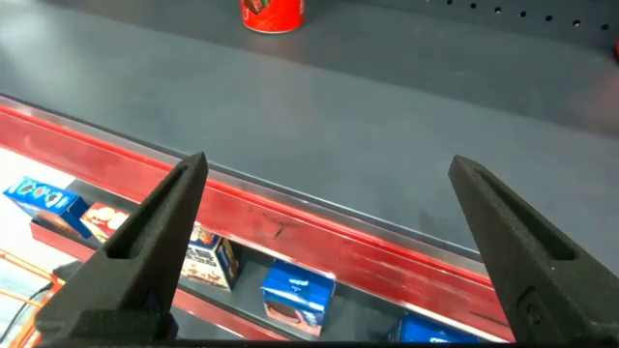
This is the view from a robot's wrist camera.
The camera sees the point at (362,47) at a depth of 281 millimetres.
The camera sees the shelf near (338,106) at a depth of 234 millimetres.
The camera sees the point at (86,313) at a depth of 61 millimetres.
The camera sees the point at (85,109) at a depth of 224 millimetres.
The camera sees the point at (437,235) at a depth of 171 millimetres.
